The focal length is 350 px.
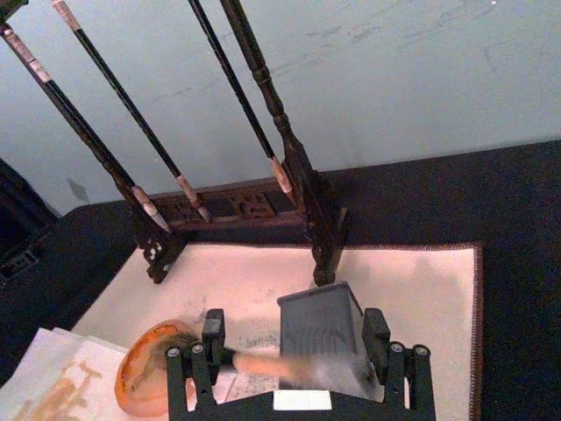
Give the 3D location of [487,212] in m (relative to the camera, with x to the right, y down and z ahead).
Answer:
(0.202, 0.002, 0.331)

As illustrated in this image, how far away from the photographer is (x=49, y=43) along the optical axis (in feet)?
1.788

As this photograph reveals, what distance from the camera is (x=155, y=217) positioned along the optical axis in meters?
0.438

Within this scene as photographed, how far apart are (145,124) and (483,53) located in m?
0.342

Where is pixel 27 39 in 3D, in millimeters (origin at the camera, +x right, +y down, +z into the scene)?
(-409, -280, 558)

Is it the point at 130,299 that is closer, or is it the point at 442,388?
the point at 442,388

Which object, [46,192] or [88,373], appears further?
[46,192]

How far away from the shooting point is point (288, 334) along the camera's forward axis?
0.875 feet

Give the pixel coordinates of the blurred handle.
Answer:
(264,363)

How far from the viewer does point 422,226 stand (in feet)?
1.161

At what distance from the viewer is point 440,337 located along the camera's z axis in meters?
0.261

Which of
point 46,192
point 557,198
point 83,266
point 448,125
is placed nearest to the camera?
point 557,198

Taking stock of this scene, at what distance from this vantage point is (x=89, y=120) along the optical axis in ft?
2.115

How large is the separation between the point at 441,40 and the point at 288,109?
0.647ft

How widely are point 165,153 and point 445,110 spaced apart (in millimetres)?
315

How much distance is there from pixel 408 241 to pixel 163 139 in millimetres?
449

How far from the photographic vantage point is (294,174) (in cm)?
31.3

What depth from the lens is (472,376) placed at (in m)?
0.232
